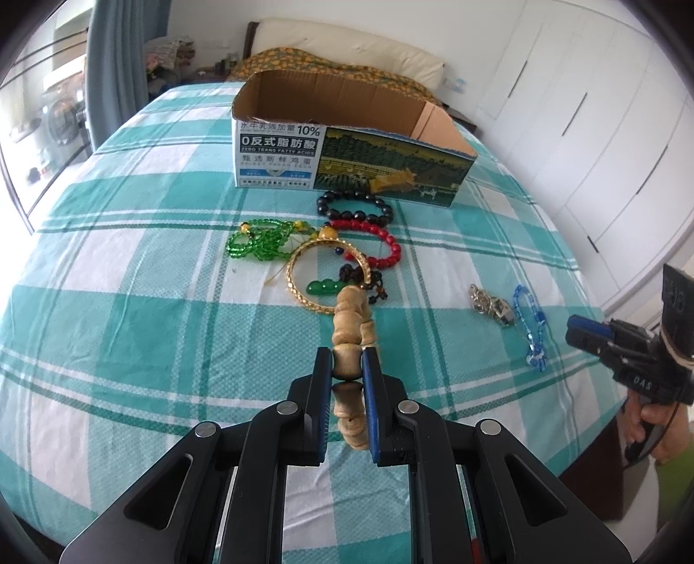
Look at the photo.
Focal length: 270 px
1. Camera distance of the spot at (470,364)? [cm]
20.3 cm
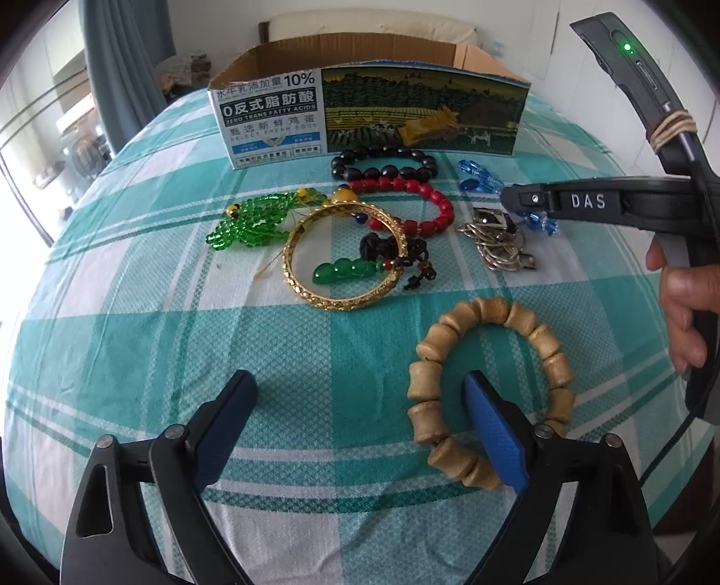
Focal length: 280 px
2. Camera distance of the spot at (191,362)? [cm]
12.0 cm
